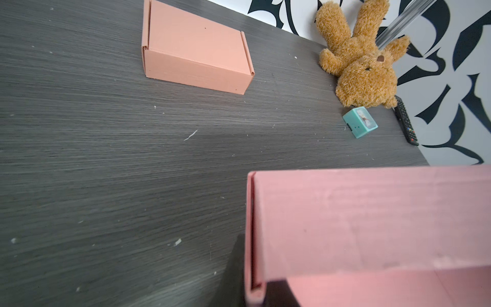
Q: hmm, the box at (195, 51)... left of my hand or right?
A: left
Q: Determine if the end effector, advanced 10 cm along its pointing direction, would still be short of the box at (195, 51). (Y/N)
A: Y
